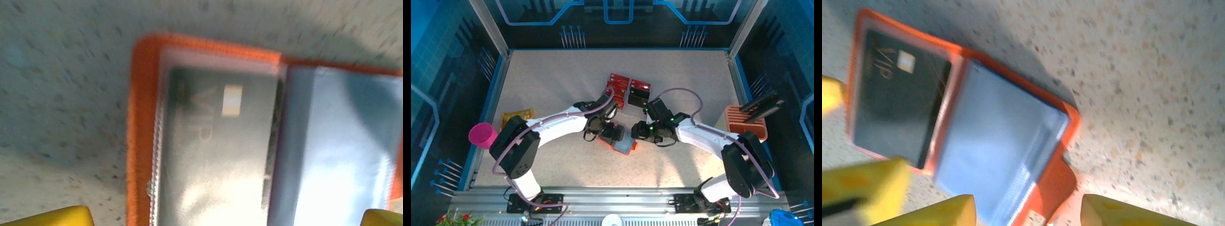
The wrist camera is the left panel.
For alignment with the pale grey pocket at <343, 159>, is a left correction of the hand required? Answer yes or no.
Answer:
No
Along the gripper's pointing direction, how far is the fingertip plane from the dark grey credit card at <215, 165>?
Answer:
1.5 centimetres
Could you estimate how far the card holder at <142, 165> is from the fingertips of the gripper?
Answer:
3.4 centimetres
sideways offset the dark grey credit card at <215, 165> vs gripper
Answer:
0.4 centimetres to the left
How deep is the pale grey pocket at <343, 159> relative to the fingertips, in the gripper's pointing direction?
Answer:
4.3 centimetres
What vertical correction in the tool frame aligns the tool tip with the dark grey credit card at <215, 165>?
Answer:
1.3 centimetres up
